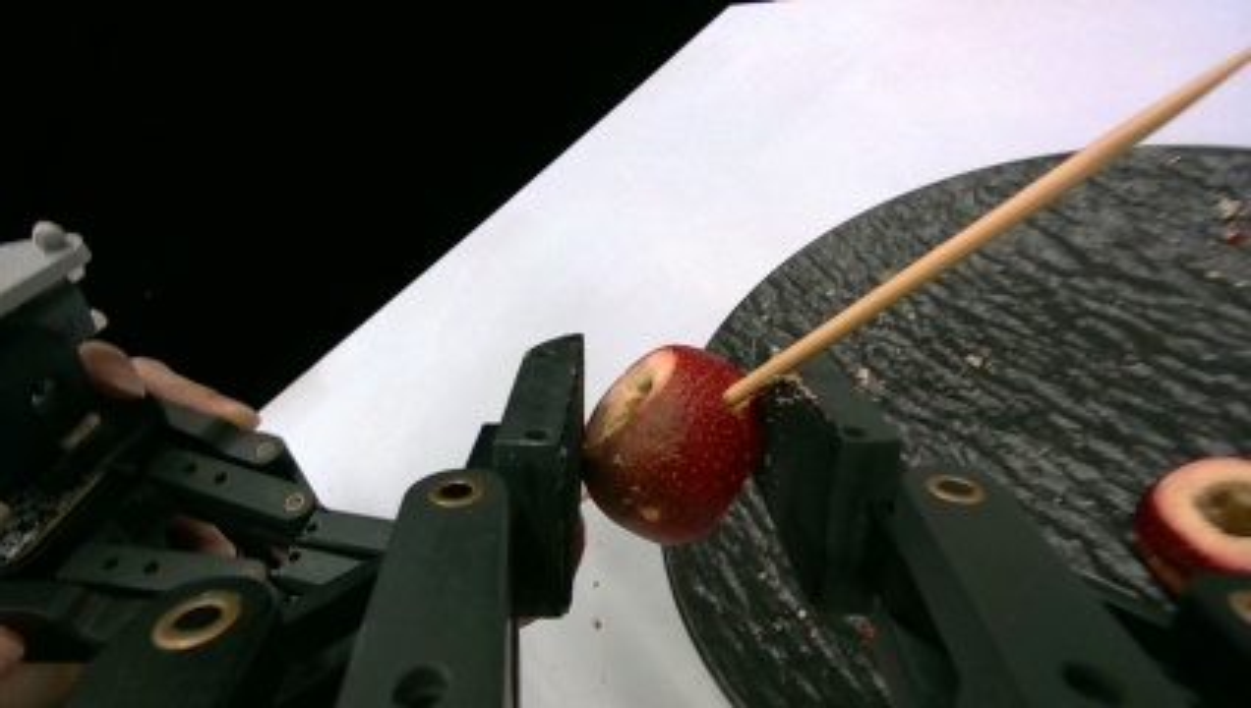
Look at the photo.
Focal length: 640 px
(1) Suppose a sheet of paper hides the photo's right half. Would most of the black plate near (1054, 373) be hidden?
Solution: yes
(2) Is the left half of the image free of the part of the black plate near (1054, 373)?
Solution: yes
